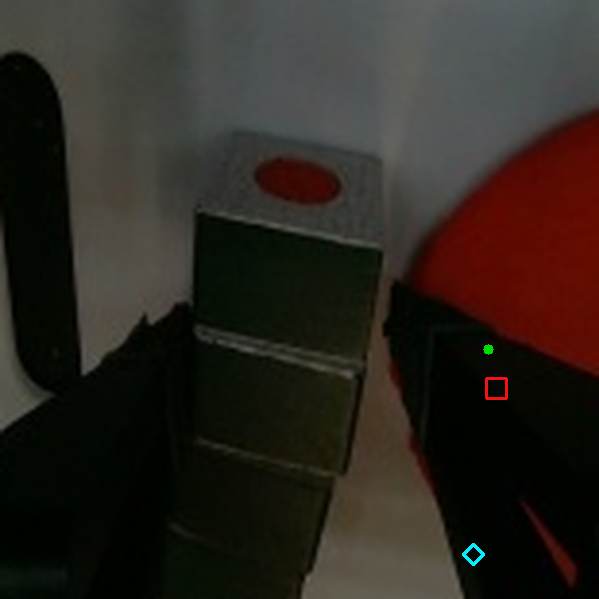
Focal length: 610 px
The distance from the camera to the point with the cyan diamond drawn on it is 11.2 cm.
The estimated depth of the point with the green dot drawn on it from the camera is 10.9 cm.
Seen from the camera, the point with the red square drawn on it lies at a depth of 9.6 cm.
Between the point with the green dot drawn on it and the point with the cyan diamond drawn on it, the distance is 2.8 cm.
